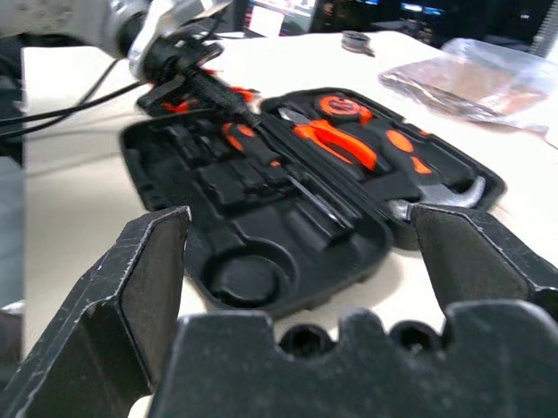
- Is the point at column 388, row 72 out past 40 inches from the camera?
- no
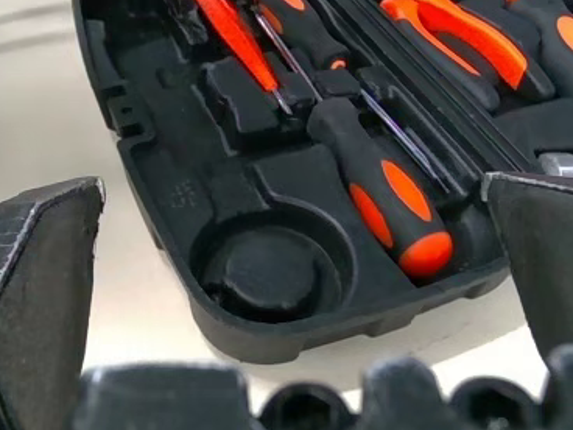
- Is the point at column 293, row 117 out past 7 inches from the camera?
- yes
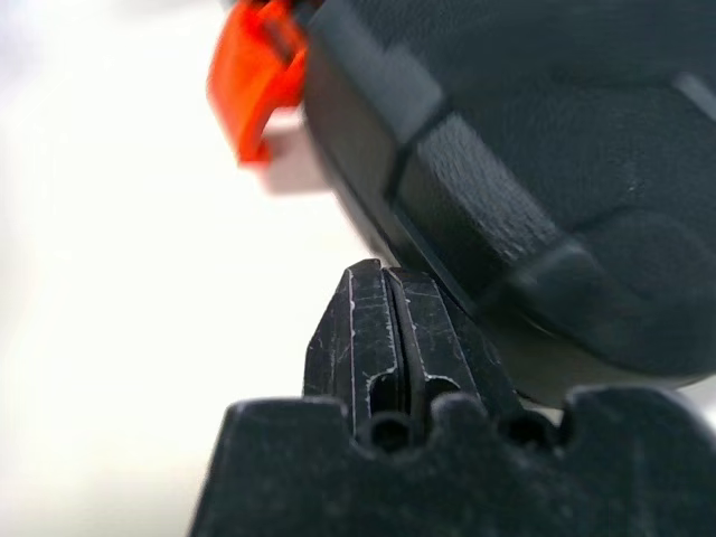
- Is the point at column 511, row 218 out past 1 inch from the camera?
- yes
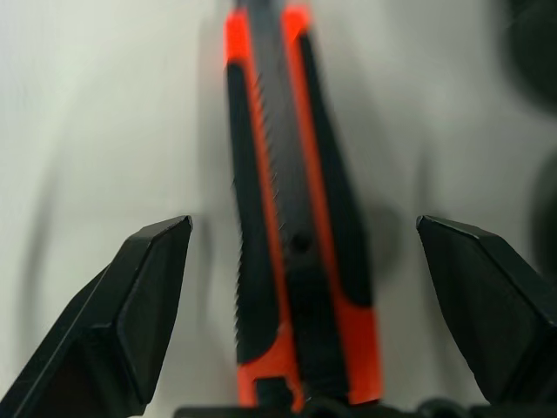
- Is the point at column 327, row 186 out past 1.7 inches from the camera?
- yes
